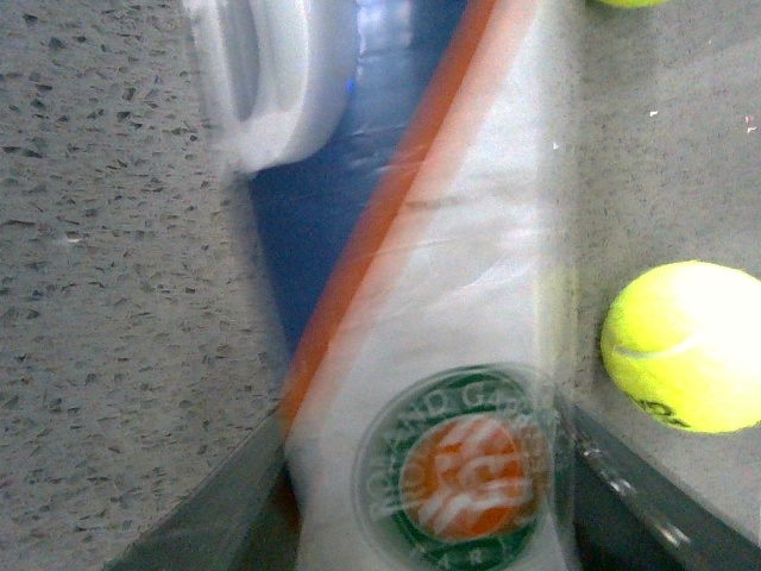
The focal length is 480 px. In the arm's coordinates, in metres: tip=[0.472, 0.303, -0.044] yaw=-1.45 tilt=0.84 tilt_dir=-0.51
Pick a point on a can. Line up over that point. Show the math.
Can: at (451, 297)
Where the gripper would land: (326, 383)
Offset right in the picture ≈ -0.020 m (measured parallel to the ground, though from here the point appears right of the landing spot)
Offset up in the picture ≈ 0.018 m
Picture right, in the arm's axes = (cos(yaw), sin(yaw)) = (cos(-1.45), sin(-1.45)) = (0.121, -0.993)
Picture up, in the arm's axes = (-sin(yaw), cos(yaw)) = (0.993, 0.121)
Move = offset right × picture right + offset up × picture up = -0.020 × (0.121, -0.993) + 0.018 × (0.993, 0.121) = (0.015, 0.022) m
Target = tip + move = (0.472, 0.303) + (0.015, 0.022) = (0.487, 0.325) m
Distance to move = √(0.015² + 0.022²) = 0.027 m
Lined up to begin with (within 0.02 m)? 0.027 ≥ 0.02, so no
